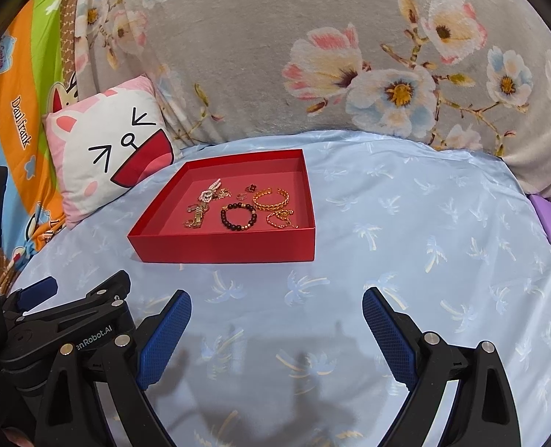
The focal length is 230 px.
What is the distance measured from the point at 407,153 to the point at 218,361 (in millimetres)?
505

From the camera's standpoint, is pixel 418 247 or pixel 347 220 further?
pixel 347 220

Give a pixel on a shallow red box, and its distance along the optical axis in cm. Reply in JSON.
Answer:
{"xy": [221, 247], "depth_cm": 25.4}

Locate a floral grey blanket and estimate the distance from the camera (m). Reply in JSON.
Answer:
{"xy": [313, 58], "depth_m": 0.386}

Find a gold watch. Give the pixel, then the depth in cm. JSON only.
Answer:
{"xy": [197, 217], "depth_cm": 34.5}

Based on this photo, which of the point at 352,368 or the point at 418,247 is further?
the point at 418,247

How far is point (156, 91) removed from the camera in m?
0.543

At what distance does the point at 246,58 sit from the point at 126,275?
0.494 m

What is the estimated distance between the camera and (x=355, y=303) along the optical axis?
21.0cm

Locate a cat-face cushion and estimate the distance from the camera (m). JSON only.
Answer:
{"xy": [108, 150], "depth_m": 0.410}

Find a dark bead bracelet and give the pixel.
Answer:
(238, 216)

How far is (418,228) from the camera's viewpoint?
27.9 cm

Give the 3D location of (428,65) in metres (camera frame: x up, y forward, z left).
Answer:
(0.340, 0.311, -0.322)

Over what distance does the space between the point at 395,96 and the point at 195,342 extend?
570 millimetres

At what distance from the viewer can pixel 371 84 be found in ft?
1.305

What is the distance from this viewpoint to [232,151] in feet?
1.758

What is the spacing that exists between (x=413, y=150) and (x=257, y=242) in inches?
16.85

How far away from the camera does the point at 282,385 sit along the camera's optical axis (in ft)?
0.503

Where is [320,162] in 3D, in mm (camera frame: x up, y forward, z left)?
(123, 444, -90)

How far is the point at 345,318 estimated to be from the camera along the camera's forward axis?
19.9 cm

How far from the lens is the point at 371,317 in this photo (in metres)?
0.100

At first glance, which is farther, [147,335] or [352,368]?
[352,368]

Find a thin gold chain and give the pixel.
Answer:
(282,219)
